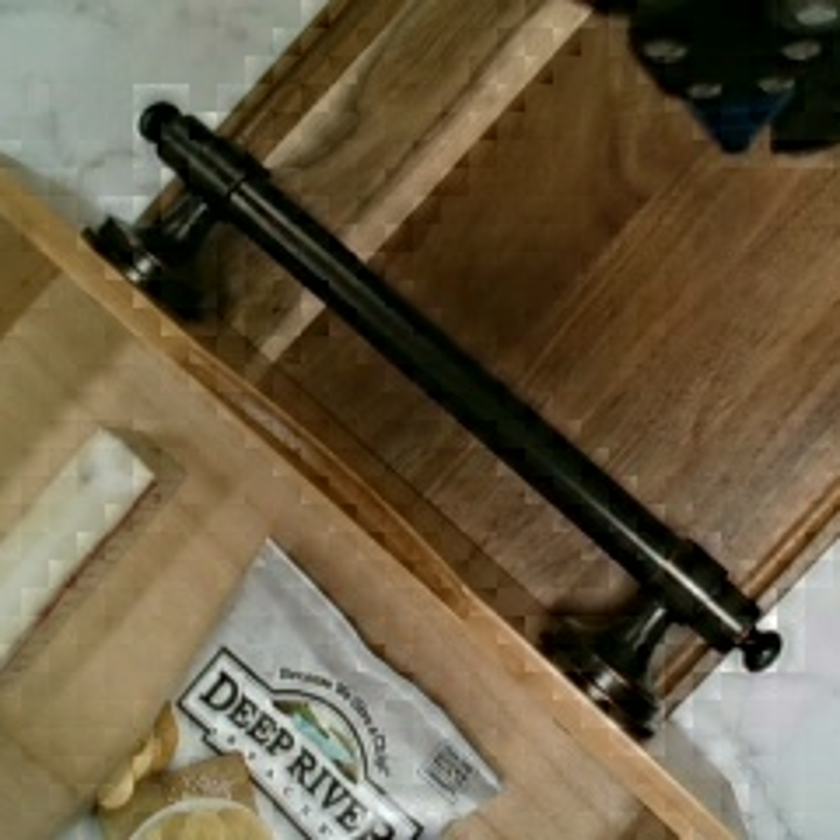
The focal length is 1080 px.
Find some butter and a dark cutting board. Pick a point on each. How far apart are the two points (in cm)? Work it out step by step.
Butter: at (33, 561), depth ≈ 42.0 cm
Dark cutting board: at (778, 330), depth ≈ 43.7 cm
Gap in the image plane ≈ 30.7 cm
Depth gap = 43.7 - 42.0 = 1.7 cm
Straight-line distance = √(gap in the image plane² + depth gap²) = √(30.7² + 1.7²) = 30.7 cm
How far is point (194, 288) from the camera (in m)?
0.39
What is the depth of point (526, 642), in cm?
35.1
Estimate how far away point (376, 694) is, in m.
0.41
